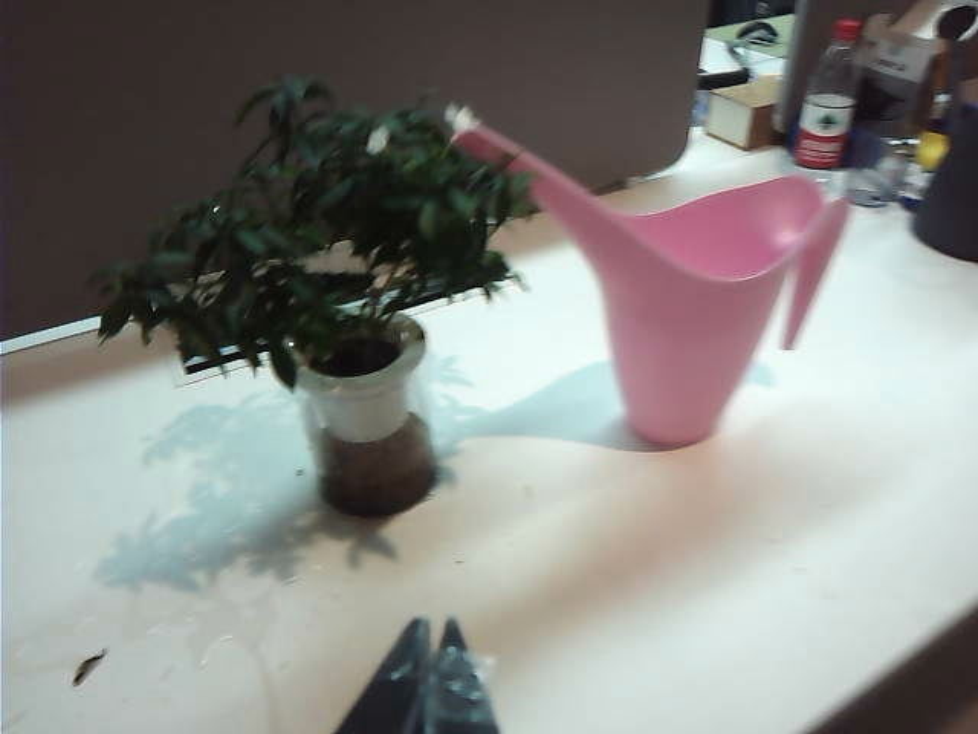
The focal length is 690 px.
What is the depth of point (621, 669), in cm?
46.0
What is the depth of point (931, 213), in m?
0.92
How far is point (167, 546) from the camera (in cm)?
54.7
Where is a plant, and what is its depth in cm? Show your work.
Position in the image: (372, 191)
Endpoints: (280, 379), (346, 110)
Size in pixels = √((346 − 280)² + (379 − 110)²) = 277 px
Physical size ≈ 16.1 cm
Distance = focal length × physical size ÷ size in pixels = 690 × 16.1 ÷ 277 = 40.1 cm
